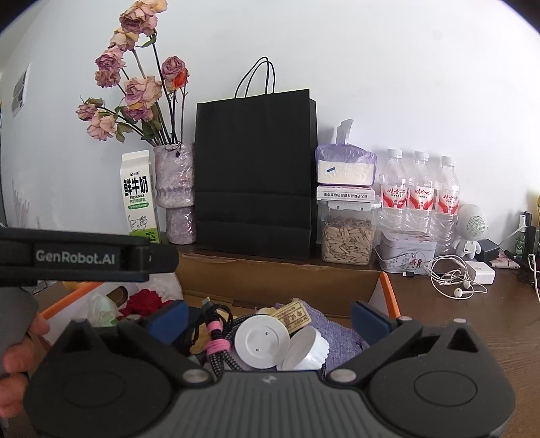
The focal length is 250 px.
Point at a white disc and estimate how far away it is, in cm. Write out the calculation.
Location: (262, 342)
Opposite edges: (239, 326), (284, 356)
Size in the image = √((284 − 239)² + (356 − 326)²) = 54 px
Real size ≈ 3.8 cm
Depth = focal length × real size ÷ size in the image = 250 × 3.8 ÷ 54 = 17.6 cm
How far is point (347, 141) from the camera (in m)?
0.382
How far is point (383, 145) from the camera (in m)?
0.466
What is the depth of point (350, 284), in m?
0.283
